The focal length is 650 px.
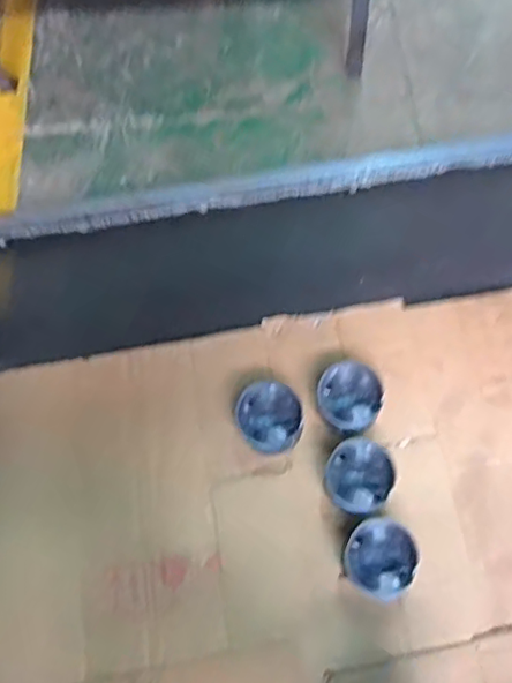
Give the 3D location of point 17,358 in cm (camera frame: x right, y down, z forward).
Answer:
(-33.6, 2.1, 97.3)

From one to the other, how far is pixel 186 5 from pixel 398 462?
126.8cm

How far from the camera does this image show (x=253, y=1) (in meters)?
1.590

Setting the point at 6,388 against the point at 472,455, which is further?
the point at 6,388

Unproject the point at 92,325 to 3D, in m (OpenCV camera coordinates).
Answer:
(-0.232, -0.025, 0.966)

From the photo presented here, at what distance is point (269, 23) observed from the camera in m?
1.566

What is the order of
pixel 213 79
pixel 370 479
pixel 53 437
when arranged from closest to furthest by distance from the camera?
pixel 370 479 < pixel 53 437 < pixel 213 79

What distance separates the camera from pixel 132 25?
5.177ft

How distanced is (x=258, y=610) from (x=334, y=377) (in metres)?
0.309

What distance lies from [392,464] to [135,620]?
38.1 cm

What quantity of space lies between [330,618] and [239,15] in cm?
138.2

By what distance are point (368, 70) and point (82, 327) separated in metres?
0.937

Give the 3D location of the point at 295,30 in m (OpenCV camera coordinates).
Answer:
(0.098, -0.769, 1.550)

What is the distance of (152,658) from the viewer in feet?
2.847

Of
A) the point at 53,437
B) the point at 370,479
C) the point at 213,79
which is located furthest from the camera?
the point at 213,79

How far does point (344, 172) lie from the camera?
626 mm

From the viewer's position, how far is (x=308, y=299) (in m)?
0.952

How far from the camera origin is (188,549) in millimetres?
904

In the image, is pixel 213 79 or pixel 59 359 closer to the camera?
pixel 59 359

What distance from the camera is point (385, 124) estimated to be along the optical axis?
1.391m

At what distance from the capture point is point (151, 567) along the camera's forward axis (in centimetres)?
90.1

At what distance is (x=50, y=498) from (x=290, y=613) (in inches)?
13.96

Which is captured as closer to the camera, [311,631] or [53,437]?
[311,631]
